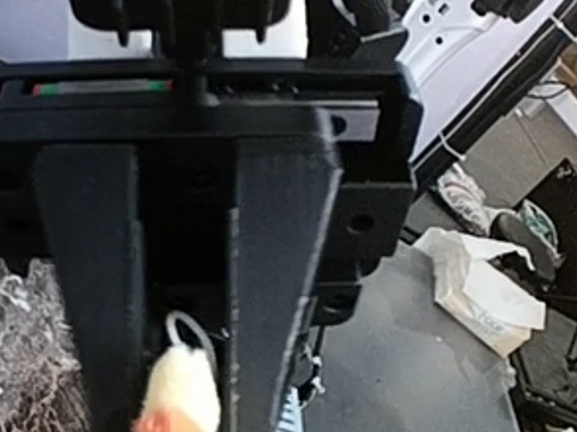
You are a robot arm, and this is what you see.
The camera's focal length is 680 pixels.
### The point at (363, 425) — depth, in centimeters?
62.5 cm

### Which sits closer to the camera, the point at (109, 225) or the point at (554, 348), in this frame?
the point at (109, 225)

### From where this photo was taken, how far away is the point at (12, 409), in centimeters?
40.4 cm

